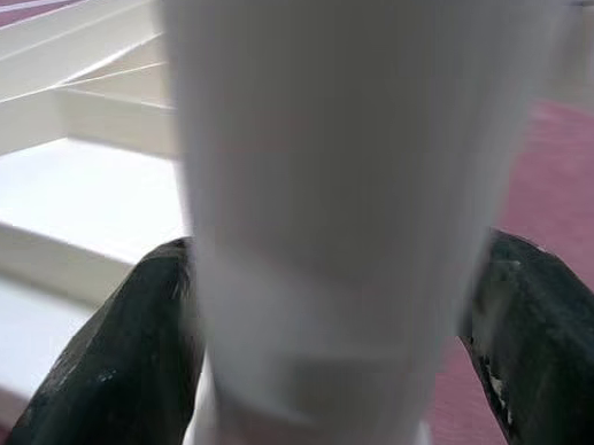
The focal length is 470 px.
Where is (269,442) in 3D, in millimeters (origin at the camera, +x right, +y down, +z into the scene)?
(-4, 34, 72)

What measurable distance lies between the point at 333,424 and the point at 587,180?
294 mm

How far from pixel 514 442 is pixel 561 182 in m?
0.260

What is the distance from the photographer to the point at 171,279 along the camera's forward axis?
7.2cm

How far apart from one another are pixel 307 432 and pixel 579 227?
0.784 feet

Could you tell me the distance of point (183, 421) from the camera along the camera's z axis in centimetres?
7.0

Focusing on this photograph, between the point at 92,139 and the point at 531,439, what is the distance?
0.870 ft

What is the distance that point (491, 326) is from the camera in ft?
0.243

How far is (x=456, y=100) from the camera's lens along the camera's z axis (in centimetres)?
5.0

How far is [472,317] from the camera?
78 mm

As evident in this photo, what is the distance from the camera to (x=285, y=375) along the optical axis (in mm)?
64

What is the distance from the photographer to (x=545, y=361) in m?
0.065

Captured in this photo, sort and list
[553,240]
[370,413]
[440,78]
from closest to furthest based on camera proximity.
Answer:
[440,78] → [370,413] → [553,240]

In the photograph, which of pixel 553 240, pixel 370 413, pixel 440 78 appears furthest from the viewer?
pixel 553 240

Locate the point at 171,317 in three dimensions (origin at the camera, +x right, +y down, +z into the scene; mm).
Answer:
(-18, 14, 67)

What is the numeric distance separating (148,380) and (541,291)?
0.057 m

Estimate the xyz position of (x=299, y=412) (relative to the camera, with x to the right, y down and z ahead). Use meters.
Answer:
(0.000, 0.027, 0.066)

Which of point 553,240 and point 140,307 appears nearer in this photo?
point 140,307

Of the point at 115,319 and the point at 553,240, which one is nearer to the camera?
the point at 115,319

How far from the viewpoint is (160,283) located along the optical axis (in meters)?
0.070

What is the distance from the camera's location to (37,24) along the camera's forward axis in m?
0.331

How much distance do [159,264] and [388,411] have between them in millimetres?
43
